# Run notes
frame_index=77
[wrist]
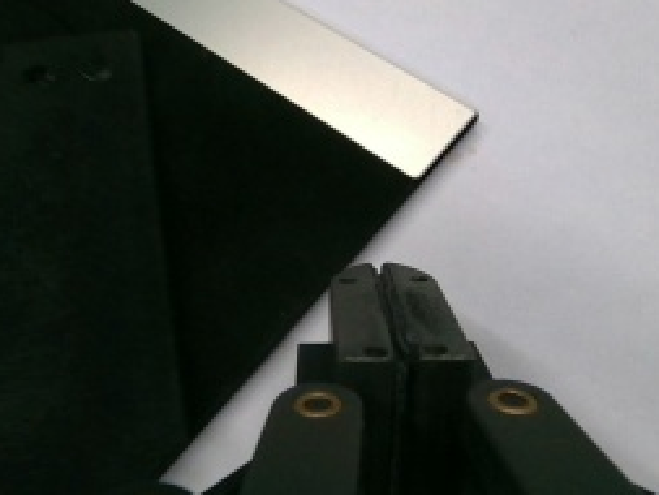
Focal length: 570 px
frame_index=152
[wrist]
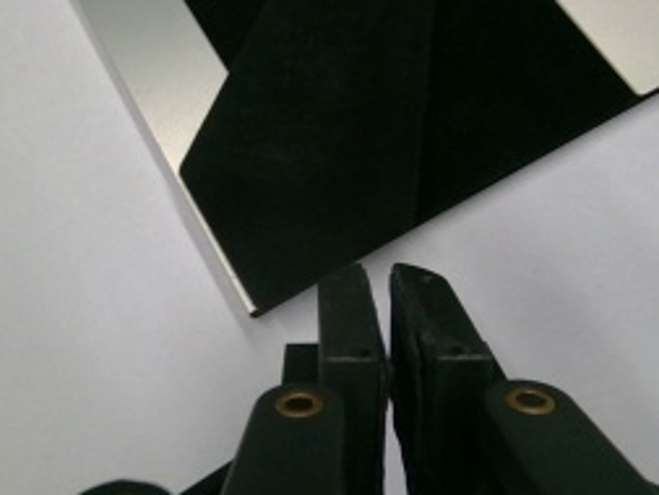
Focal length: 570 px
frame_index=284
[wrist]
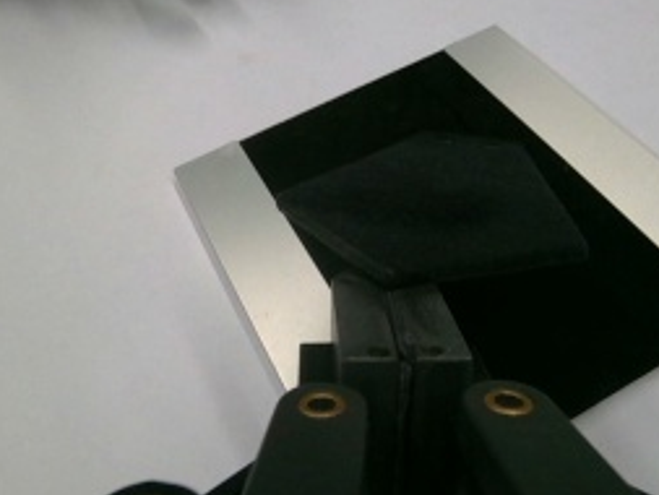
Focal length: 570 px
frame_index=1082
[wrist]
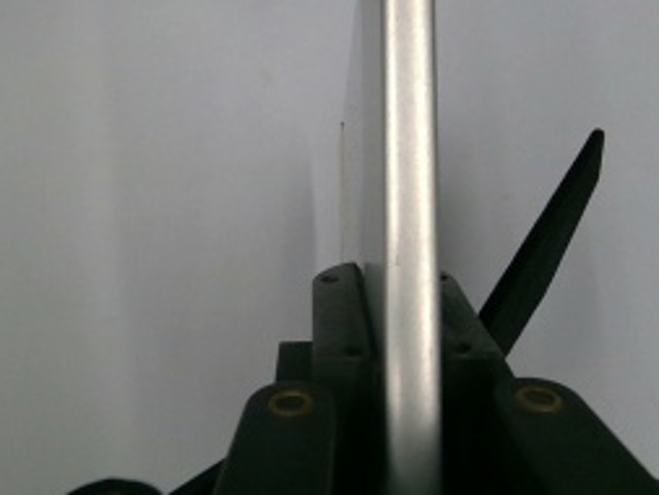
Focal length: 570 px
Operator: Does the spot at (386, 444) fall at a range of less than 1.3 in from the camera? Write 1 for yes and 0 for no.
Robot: 0
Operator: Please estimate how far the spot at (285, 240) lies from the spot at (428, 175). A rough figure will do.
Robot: 7 in.
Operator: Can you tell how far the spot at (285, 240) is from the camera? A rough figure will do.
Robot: 10 in.
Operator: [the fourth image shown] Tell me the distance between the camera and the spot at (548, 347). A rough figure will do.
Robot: 10 in.
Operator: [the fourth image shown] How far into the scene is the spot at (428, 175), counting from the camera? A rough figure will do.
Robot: 3 in.
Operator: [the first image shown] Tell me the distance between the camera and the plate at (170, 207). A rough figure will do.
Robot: 6 in.
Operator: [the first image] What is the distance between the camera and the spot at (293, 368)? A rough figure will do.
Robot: 5 in.
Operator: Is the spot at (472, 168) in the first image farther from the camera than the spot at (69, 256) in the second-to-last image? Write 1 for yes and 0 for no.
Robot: 0
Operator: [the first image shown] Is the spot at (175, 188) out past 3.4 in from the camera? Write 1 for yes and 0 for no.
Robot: 1
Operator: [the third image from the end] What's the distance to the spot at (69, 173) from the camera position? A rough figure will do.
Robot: 7 in.
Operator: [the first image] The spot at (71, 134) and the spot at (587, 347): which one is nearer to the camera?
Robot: The spot at (587, 347).
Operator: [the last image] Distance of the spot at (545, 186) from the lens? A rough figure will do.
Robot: 10 in.
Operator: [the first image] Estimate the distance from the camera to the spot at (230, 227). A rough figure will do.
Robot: 6 in.
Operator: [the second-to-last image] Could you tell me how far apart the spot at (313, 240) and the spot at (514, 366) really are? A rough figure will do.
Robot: 3 in.
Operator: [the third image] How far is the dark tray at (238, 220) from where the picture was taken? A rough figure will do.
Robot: 8 in.
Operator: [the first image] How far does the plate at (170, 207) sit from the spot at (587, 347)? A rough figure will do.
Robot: 4 in.
